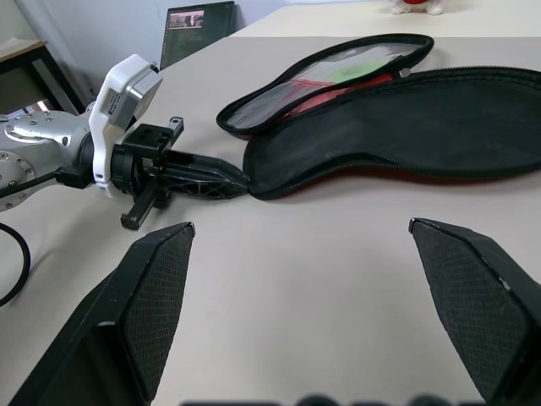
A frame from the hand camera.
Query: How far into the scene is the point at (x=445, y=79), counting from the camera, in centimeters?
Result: 30.2 centimeters
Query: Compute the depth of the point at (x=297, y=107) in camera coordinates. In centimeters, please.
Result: 33.3 centimeters
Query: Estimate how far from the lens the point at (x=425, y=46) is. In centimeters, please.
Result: 32.6 centimeters
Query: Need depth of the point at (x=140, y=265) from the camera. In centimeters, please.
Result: 7.1 centimeters
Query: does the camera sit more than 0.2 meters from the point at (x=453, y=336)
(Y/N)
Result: N
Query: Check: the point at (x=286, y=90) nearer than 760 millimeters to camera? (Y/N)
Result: Y
